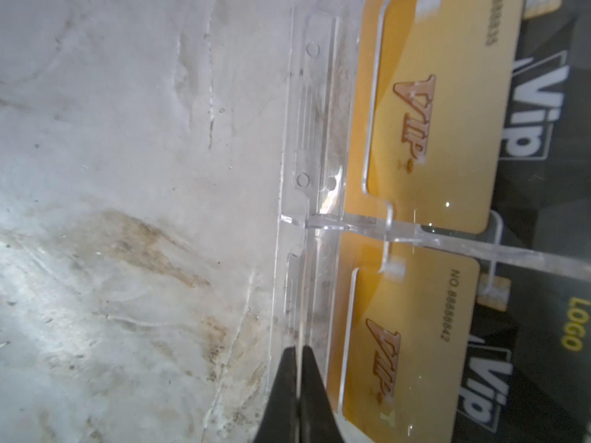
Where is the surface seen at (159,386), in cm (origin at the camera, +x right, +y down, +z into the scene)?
(-7.1, 8.0, 13.0)

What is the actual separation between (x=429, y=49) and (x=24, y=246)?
174 mm

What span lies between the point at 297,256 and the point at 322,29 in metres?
0.11

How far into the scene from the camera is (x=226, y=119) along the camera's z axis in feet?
0.40

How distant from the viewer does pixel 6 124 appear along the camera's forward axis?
0.10 metres

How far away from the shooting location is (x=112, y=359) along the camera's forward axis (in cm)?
12.3

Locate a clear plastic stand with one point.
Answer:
(313, 114)

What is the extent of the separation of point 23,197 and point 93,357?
0.07 m

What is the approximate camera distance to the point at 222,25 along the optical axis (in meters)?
0.11

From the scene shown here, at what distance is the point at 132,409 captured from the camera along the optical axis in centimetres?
12.8

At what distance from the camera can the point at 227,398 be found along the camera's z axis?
0.465ft

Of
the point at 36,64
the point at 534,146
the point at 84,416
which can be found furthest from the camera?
the point at 84,416

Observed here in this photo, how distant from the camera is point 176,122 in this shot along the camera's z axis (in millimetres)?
115

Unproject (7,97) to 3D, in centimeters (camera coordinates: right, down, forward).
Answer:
(-11.3, -4.6, 9.9)

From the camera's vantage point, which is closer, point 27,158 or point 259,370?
point 27,158

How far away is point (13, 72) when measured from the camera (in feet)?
0.32

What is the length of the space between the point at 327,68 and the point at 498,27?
0.08m

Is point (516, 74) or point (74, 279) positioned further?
point (74, 279)
